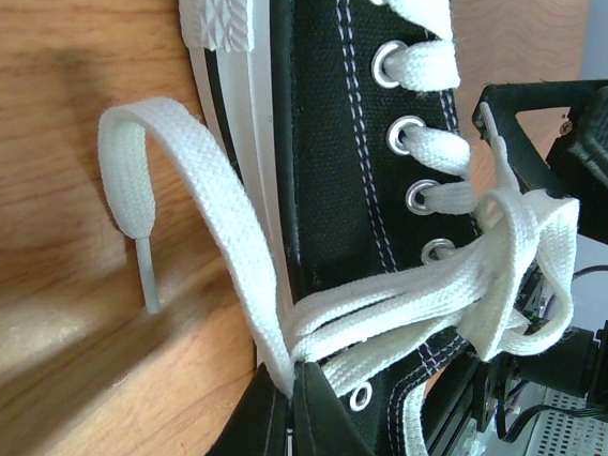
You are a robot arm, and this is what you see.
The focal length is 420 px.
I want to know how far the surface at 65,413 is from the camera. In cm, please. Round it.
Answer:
9
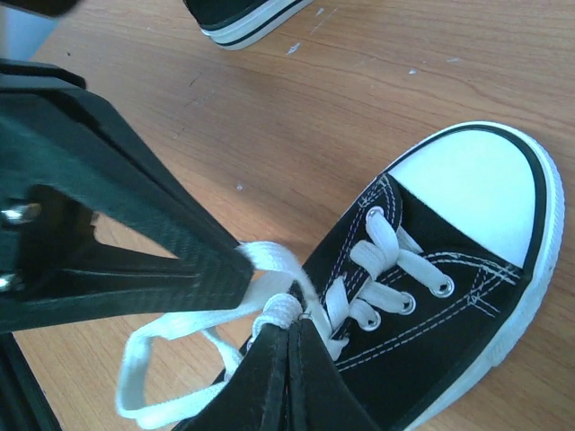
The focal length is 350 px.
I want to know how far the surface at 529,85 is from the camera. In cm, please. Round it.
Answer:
19
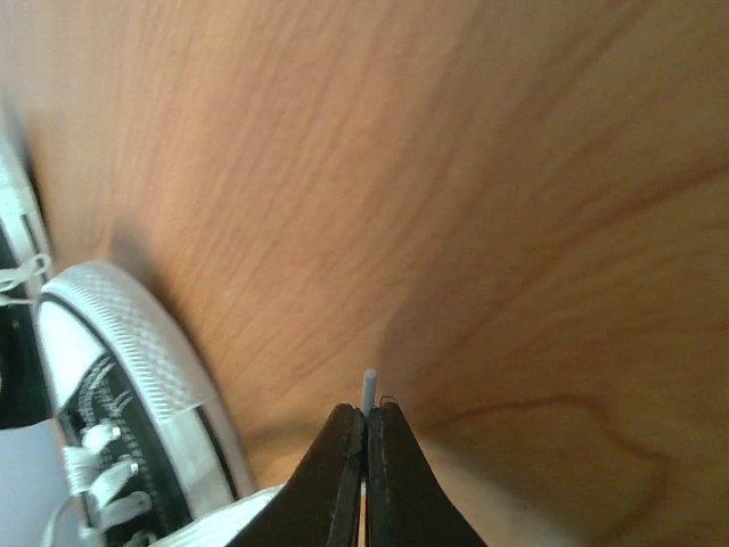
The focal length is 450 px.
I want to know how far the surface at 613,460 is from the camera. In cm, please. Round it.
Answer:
7
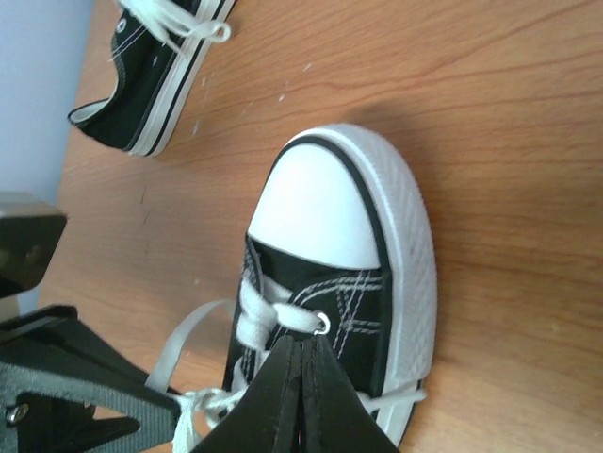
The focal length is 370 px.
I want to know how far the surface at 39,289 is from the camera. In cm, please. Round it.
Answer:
58
